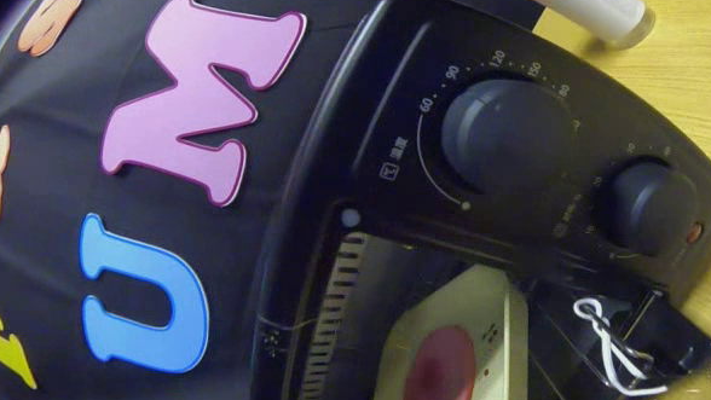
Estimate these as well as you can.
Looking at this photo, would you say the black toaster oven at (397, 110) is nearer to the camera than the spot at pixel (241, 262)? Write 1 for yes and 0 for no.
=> 1
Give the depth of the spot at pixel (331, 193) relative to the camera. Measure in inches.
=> 4.1
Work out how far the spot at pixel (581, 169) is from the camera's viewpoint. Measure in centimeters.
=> 10.7
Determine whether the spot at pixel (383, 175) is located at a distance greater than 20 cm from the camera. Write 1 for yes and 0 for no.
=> 0
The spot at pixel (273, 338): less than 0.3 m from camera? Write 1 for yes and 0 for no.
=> 1
